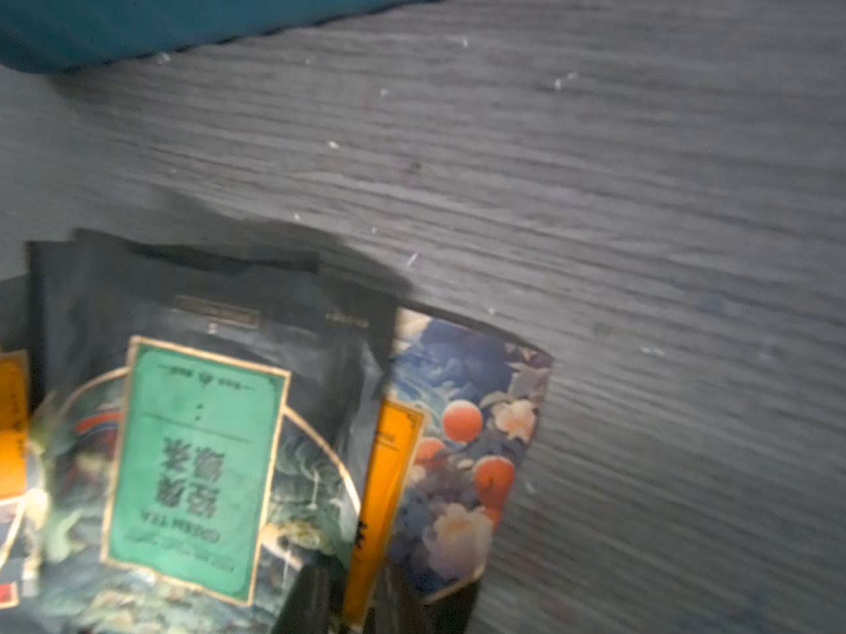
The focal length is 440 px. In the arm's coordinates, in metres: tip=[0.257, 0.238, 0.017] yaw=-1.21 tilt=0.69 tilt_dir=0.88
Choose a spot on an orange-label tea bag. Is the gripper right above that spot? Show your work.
Orange-label tea bag: pixel (391, 457)
Where the gripper would land: (368, 585)
Error right in the image: about 0.008 m
Error up in the image: about 0.026 m
Image right, in the arm's axes = (cos(yaw), sin(yaw)) = (cos(-1.21), sin(-1.21)) = (0.353, -0.936)
Image up, in the arm's axes = (-sin(yaw), cos(yaw)) = (0.936, 0.353)
Move = error right * image right + error up * image up = 0.008 * (0.353, -0.936) + 0.026 * (0.936, 0.353) = (0.027, 0.002) m
Goal = tip + move = (0.257, 0.238) + (0.027, 0.002) = (0.284, 0.240) m
Distance to move = sqrt(0.027^2 + 0.002^2) = 0.027 m
Lined up (within 0.02 m)? 0.027 >= 0.02, so no
